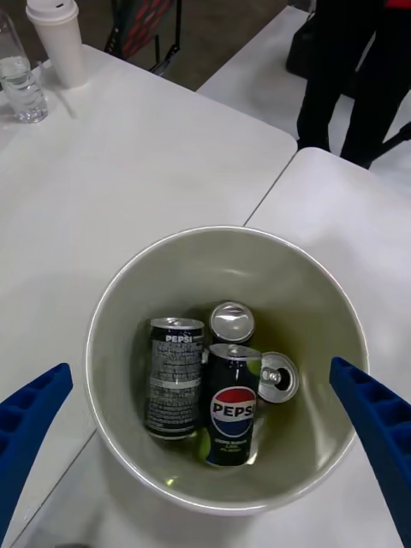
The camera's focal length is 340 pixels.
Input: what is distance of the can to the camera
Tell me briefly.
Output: Estimated at 14.2 inches.
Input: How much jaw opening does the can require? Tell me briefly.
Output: Around 1.9 inches across.
